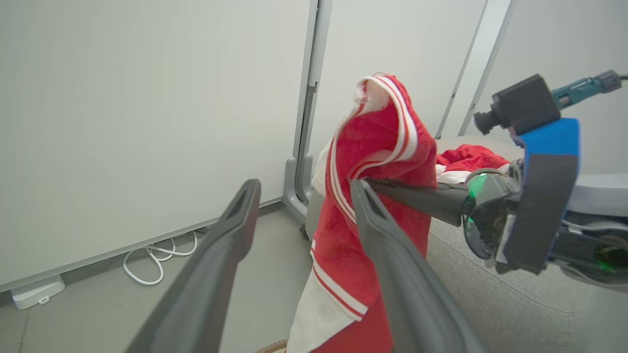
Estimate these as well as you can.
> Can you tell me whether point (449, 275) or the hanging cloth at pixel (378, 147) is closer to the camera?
the hanging cloth at pixel (378, 147)
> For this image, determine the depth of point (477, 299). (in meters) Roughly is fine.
0.34 m
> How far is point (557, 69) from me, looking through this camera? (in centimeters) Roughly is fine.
100 cm
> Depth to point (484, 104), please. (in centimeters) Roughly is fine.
126 cm
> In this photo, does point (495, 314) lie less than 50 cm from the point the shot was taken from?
yes
